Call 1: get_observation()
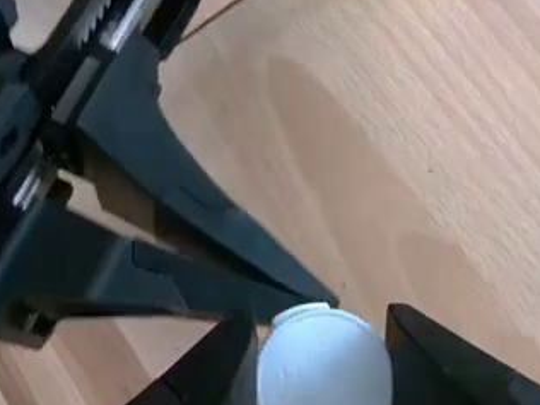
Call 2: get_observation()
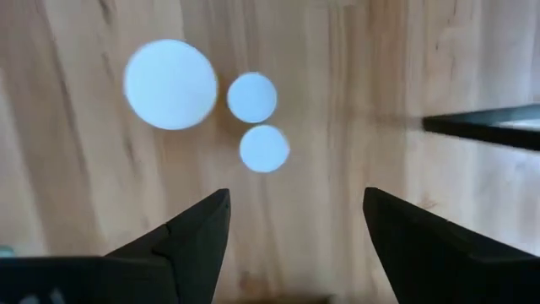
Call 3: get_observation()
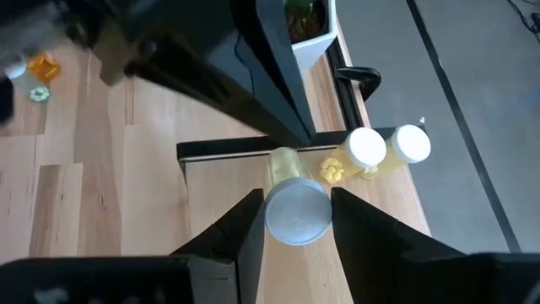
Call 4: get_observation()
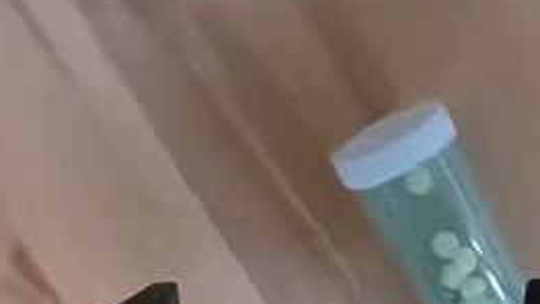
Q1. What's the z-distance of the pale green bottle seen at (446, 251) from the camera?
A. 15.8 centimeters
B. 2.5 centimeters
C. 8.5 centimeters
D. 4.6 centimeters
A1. A

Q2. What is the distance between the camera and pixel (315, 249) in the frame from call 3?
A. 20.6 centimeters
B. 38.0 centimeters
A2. A

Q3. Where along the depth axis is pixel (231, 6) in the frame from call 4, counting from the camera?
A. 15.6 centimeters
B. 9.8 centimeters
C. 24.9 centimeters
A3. A

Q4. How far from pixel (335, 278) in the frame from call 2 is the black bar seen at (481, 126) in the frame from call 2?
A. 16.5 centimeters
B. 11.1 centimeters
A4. A

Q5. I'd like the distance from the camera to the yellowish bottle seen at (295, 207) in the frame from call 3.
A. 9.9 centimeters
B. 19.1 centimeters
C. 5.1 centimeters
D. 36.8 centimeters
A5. A

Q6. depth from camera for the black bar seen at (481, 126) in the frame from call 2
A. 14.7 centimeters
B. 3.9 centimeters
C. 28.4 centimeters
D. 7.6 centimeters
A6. A

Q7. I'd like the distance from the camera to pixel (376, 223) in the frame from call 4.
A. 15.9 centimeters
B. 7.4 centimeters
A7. A

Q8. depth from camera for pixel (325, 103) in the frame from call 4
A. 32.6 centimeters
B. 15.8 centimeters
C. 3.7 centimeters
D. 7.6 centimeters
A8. B

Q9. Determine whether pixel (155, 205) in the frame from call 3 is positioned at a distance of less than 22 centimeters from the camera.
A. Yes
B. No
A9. B

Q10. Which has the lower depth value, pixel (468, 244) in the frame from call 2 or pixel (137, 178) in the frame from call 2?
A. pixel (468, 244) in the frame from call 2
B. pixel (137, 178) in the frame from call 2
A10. A

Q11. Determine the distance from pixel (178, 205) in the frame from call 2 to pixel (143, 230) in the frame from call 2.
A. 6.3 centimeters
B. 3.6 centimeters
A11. B

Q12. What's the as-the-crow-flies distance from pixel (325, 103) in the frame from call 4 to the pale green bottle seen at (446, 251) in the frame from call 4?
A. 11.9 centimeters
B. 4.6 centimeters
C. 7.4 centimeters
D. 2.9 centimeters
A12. B

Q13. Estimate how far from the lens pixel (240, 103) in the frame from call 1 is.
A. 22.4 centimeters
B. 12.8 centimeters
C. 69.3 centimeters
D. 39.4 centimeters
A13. A

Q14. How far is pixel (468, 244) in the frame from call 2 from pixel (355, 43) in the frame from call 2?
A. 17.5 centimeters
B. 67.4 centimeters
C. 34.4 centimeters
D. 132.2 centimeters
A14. A

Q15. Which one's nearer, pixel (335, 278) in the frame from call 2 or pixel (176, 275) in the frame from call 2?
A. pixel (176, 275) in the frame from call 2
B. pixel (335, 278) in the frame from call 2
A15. A

